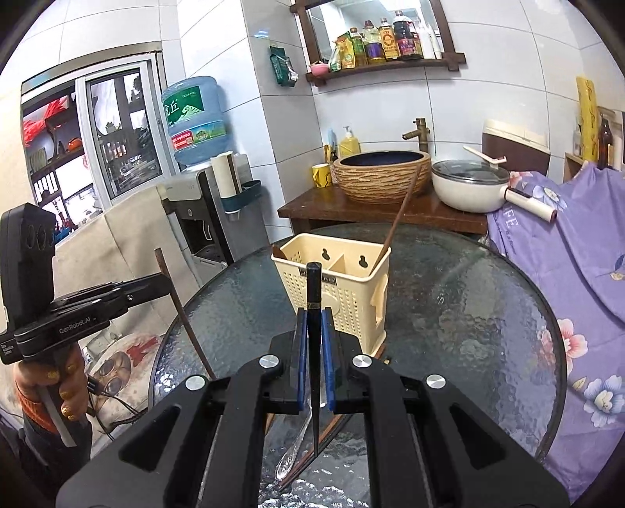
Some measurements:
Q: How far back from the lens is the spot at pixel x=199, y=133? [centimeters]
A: 80.5 centimeters.
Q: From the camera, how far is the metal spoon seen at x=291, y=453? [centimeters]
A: 21.1 centimeters.
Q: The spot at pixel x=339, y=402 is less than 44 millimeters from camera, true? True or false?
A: False.
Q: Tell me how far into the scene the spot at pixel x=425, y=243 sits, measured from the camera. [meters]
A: 0.549 meters.
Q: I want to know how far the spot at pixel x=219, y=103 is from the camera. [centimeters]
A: 85.1 centimeters.
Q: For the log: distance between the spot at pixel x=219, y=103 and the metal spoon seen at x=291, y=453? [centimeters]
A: 116.2 centimeters.
